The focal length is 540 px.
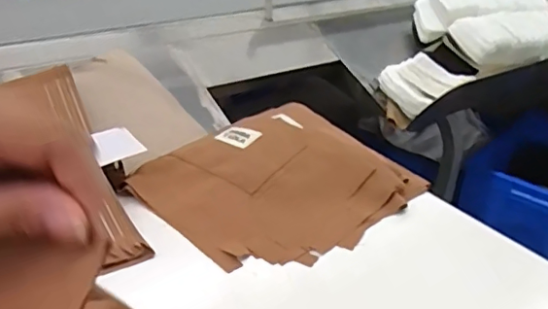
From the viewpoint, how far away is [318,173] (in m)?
0.68

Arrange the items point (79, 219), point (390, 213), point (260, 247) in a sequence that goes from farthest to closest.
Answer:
point (390, 213) → point (260, 247) → point (79, 219)

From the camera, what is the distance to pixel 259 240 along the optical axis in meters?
0.59

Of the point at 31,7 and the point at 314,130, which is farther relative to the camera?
the point at 31,7

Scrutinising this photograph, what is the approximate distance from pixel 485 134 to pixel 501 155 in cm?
7.5

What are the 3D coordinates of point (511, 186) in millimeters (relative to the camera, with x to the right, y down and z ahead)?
(552, 74, 1259)

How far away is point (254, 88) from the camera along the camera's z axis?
1.10 meters

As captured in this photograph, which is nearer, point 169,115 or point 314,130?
point 314,130

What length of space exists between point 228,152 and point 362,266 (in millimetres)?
235

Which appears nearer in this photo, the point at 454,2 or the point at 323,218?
the point at 323,218

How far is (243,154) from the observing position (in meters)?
0.71

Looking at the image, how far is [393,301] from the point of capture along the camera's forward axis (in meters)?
0.58

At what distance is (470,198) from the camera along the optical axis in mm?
1325

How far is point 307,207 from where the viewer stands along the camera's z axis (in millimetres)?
636

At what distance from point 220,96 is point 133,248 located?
0.54m

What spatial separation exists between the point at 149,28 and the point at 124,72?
6.14 inches

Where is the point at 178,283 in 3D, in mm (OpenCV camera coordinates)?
(-97, 131, 549)

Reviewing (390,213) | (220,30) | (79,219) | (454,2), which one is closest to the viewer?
(79,219)

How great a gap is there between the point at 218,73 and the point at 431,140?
696mm

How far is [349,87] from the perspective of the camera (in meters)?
1.20

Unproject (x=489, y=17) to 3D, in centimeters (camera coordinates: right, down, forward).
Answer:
(48.5, -30.8, 124.4)

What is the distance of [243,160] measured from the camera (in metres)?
0.70

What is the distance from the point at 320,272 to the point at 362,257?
5.5cm
